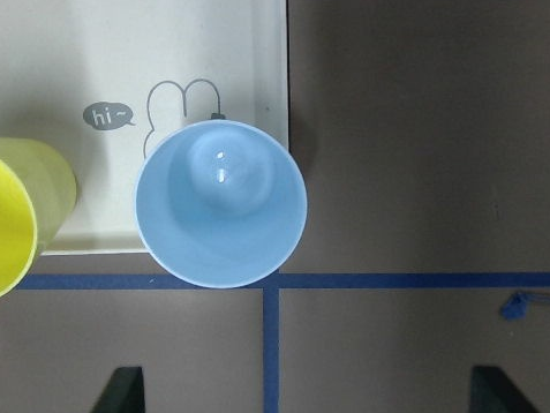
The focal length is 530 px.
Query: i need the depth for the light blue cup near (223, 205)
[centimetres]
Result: 29.0 centimeters
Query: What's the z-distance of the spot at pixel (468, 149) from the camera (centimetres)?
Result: 30.4 centimeters
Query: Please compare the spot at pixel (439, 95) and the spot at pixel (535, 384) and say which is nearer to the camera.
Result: The spot at pixel (439, 95)
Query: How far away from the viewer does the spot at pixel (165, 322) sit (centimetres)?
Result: 32.8 centimeters
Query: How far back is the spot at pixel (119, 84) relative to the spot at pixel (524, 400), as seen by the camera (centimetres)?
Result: 16.2 centimeters
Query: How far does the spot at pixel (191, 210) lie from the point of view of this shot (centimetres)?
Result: 27.9 centimeters
